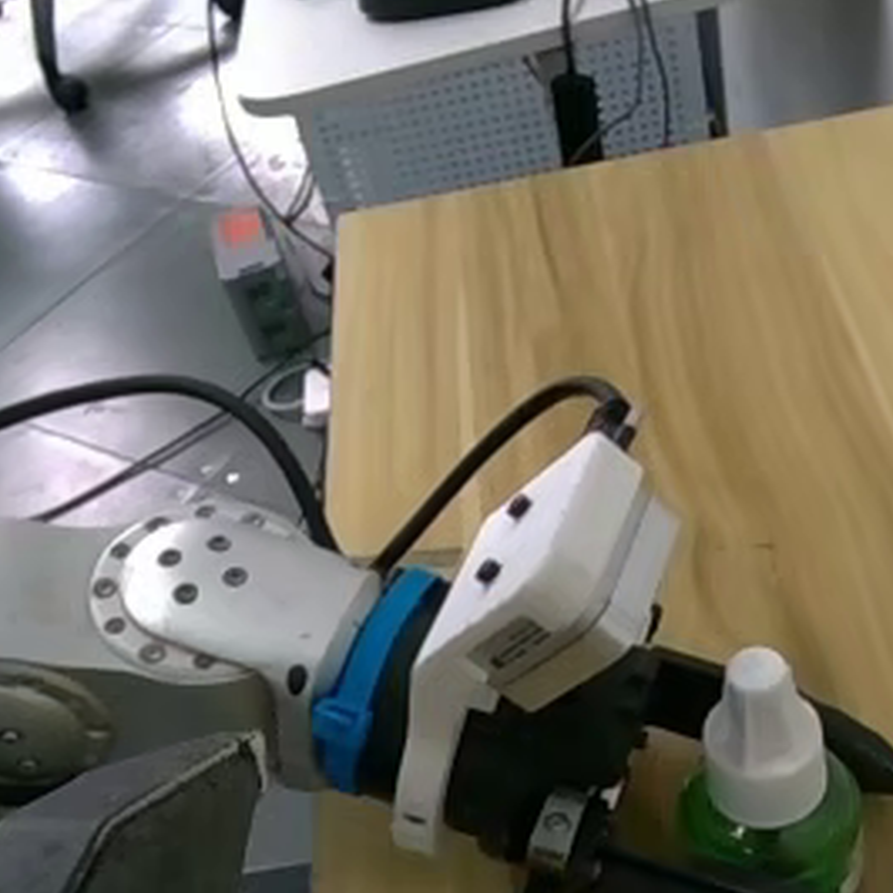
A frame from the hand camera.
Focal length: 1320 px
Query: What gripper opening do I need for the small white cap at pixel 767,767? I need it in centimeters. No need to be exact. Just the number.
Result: 3
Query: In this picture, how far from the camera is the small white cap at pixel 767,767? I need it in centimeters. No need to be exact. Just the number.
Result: 31
